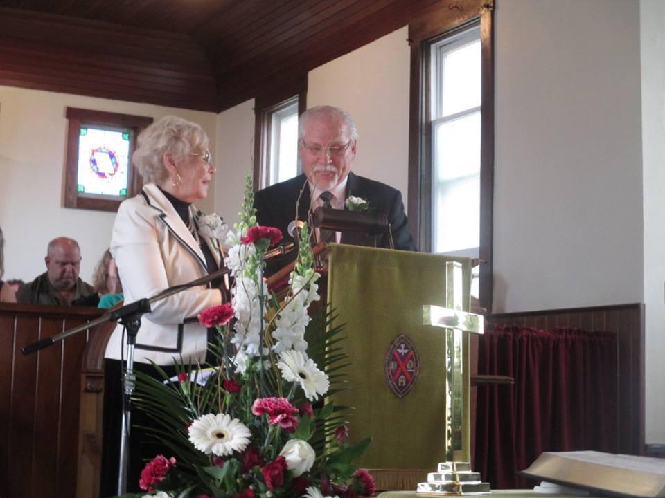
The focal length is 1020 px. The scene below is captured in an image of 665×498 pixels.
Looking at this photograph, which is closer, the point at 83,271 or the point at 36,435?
the point at 36,435

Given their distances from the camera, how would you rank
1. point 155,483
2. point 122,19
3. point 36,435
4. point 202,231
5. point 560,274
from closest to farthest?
point 155,483 < point 202,231 < point 36,435 < point 560,274 < point 122,19

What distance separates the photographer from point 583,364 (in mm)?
5770

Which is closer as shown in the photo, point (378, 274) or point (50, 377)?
point (378, 274)

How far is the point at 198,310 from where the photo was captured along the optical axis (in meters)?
3.17

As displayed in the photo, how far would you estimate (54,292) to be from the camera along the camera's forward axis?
6.89 metres

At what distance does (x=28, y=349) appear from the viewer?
342 centimetres

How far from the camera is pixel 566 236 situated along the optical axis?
622cm

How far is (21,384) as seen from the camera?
505 cm

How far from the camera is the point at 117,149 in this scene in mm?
10633

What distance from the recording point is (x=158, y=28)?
10477 millimetres

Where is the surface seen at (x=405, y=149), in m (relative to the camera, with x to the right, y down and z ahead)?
(0.56, -0.77, 7.89)

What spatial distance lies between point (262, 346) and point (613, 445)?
4.31 meters

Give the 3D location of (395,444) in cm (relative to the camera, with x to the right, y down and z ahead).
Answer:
(17, 53, 276)

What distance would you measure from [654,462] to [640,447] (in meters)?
4.36

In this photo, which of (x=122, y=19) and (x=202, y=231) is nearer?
(x=202, y=231)

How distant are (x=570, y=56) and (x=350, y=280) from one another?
13.7ft

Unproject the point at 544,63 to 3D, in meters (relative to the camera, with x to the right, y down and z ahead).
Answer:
(1.36, -1.20, 6.61)

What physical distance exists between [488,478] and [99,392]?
2.07 meters

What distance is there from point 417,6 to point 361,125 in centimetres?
109

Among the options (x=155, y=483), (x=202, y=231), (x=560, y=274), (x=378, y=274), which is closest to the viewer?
(x=155, y=483)

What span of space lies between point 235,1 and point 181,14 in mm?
832

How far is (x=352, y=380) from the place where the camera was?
2658 millimetres
